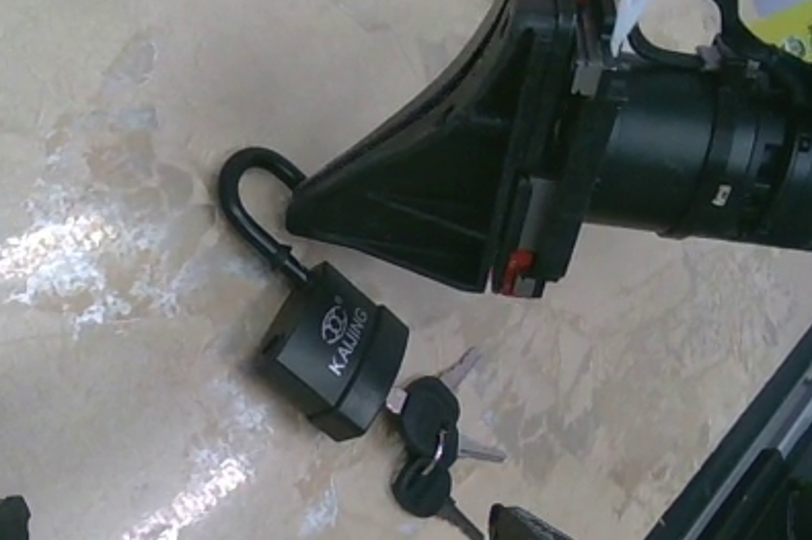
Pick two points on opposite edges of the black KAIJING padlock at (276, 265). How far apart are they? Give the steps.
Physical span ≈ 11.1 cm
Edge pixels: (217, 178), (377, 414)
Span in pixels = √((377 - 217)² + (414 - 178)²) = 285 px
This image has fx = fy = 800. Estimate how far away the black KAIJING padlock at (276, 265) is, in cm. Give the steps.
Distance = focal length · physical span / span in pixels = 800 · 11.1 / 285 = 31.2 cm
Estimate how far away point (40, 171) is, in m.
0.273
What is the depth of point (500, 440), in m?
0.393
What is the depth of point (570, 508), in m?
0.419
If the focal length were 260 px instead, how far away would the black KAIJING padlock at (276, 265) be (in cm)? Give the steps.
Distance = focal length · physical span / span in pixels = 260 · 11.1 / 285 = 10.1 cm
